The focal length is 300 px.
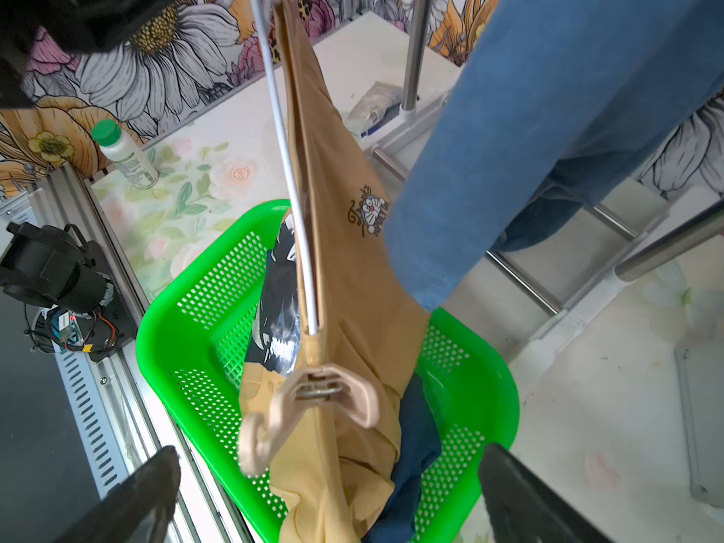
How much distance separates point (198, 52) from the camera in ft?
1.962

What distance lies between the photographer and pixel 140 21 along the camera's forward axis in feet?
0.350

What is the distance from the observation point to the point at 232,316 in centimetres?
41.8

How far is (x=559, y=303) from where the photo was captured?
1.335ft

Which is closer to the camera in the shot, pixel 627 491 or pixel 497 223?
pixel 497 223

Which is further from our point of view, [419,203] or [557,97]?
[419,203]

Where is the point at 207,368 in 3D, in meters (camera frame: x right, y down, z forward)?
(-0.209, 0.122, 0.386)

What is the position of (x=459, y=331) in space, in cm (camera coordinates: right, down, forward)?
(9.8, 5.8, 32.6)

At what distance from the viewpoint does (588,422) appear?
1.258ft

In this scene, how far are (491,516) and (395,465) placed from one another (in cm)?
22.5

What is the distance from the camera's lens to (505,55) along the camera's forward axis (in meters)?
0.098

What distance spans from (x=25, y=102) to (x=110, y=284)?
0.440 meters

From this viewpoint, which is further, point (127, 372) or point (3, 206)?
point (3, 206)

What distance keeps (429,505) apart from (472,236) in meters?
0.268

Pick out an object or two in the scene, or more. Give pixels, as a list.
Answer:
- tan shirt (341,245)
- beige clothespin (317,390)
- white hanger (289,188)

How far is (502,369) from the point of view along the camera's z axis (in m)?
0.311

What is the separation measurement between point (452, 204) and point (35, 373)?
1.971 ft

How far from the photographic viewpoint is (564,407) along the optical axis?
390 millimetres
